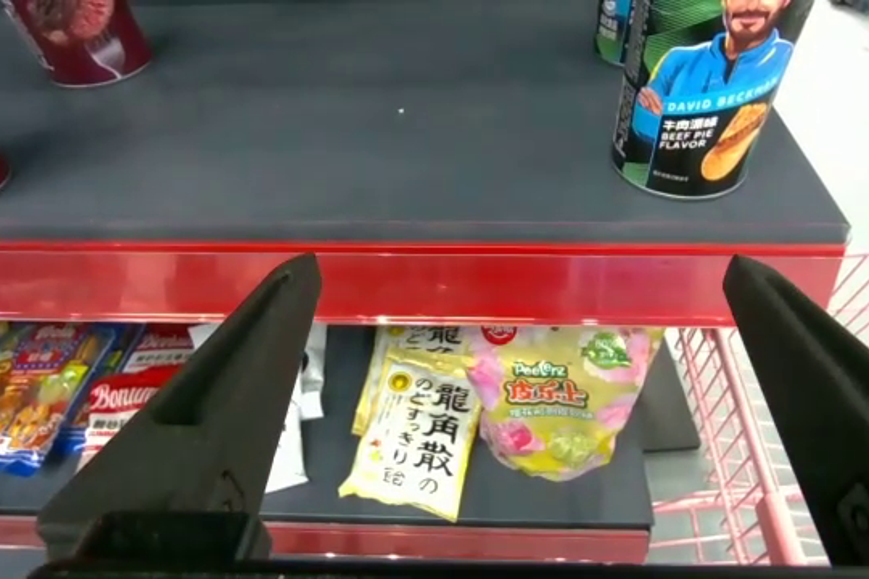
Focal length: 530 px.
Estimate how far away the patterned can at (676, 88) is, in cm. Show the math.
True span ≈ 6.0 cm
Edges: (623, 81), (771, 103)
Span in pixels = √((771 − 623)² + (103 − 81)²) = 150 px
Depth = focal length × true span / span in pixels = 530 × 6.0 / 150 = 21.2 cm
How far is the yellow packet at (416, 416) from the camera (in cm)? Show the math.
True span ≈ 17.5 cm
Edges: (397, 504), (431, 355)
Span in pixels = √((431 − 397)² + (504 − 355)²) = 153 px
Depth = focal length × true span / span in pixels = 530 × 17.5 / 153 = 60.6 cm
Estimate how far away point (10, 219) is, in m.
0.25
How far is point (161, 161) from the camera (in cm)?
28.2
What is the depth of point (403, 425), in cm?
59.5
